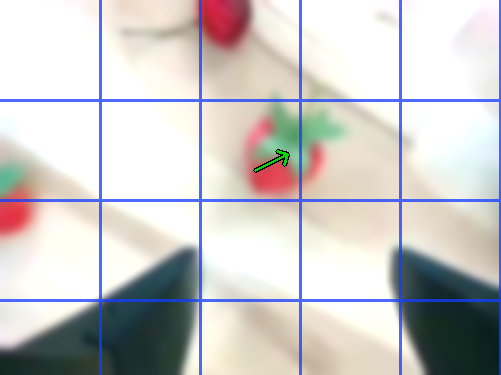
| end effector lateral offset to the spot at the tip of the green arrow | Left by 0.4 centimeters |
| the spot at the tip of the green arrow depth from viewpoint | 14.8 centimeters |
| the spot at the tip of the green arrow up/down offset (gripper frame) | Up by 1.9 centimeters |
